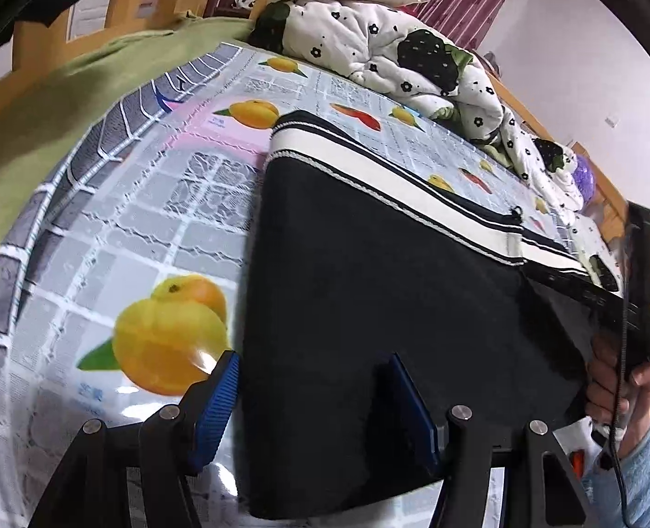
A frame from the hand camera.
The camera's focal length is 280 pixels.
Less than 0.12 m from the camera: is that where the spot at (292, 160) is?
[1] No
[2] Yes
1
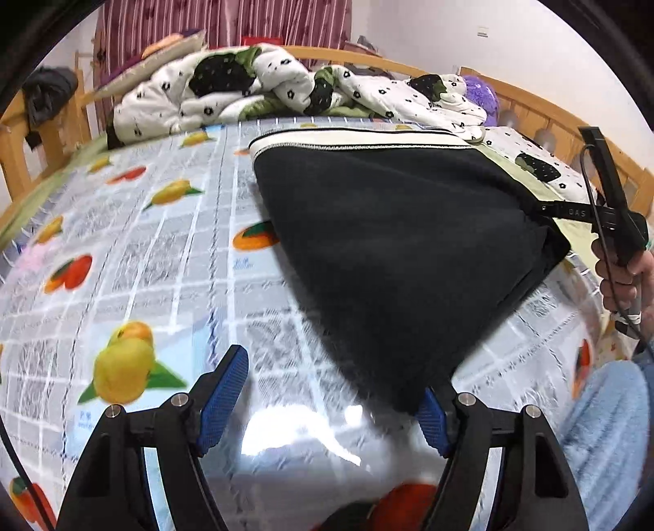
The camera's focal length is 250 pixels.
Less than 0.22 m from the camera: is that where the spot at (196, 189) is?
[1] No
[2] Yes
1
